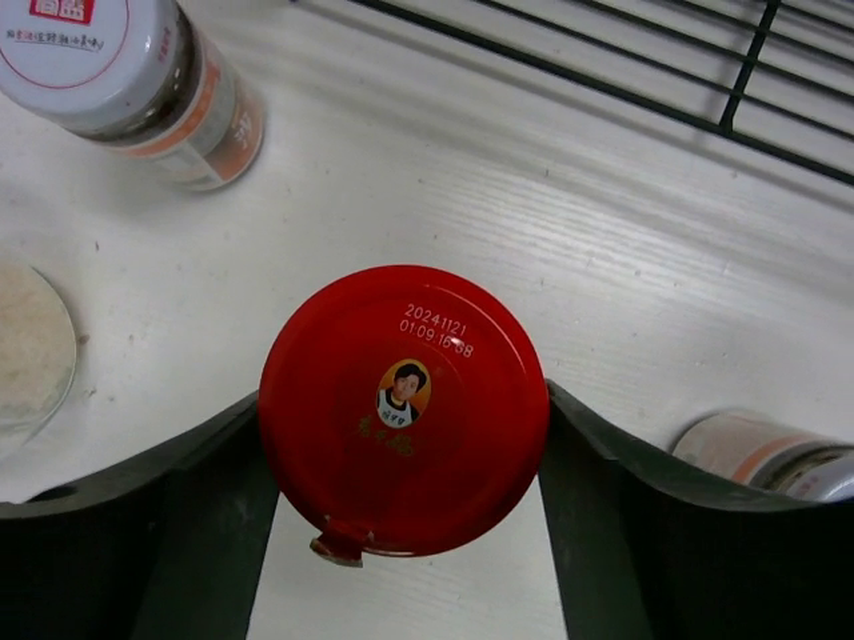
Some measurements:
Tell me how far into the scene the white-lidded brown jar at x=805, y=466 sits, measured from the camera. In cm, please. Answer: 16.0 cm
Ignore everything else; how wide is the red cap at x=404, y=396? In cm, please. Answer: 6.3 cm
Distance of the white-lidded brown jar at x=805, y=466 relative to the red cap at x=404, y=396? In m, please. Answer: 0.132 m
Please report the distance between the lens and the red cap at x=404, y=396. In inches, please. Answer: 4.5 in
